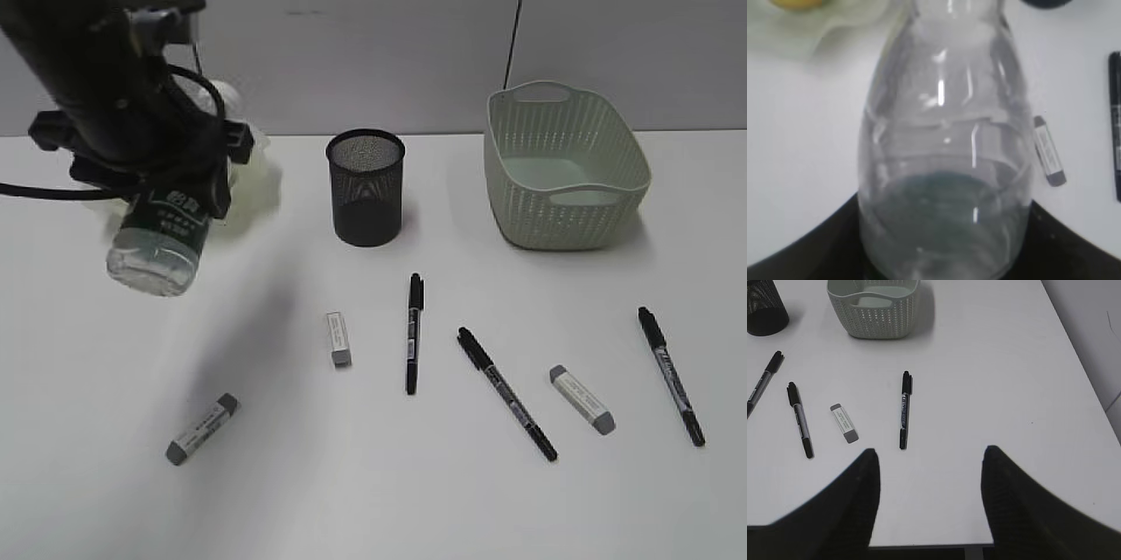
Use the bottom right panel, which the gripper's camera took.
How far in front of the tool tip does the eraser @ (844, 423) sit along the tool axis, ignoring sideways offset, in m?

Approx. 0.249 meters.

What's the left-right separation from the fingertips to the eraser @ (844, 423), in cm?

Left by 11.4 centimeters.

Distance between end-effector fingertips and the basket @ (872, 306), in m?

Approx. 0.403 meters.

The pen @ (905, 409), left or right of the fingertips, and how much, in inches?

Left by 1.3 inches.

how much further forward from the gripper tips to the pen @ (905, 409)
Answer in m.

Approx. 0.274 meters.

